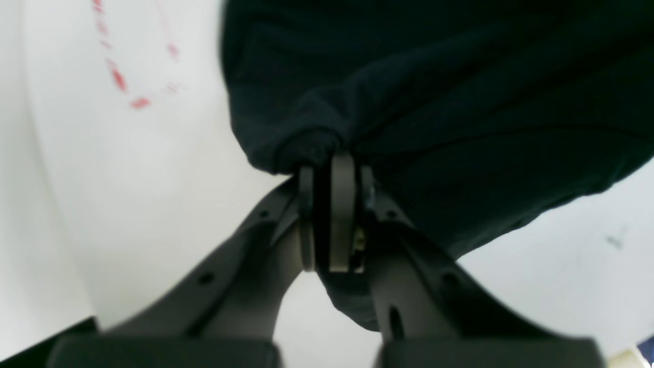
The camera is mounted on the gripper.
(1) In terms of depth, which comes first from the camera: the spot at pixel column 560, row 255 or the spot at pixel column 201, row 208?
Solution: The spot at pixel column 560, row 255.
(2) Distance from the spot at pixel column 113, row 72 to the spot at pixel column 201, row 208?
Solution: 17.7cm.
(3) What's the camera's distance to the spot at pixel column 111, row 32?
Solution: 29.2cm.
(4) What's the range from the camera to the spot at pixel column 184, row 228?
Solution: 29.7cm.
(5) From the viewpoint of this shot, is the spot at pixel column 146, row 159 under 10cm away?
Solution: No.
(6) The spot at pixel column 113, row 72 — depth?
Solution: 29.6cm.
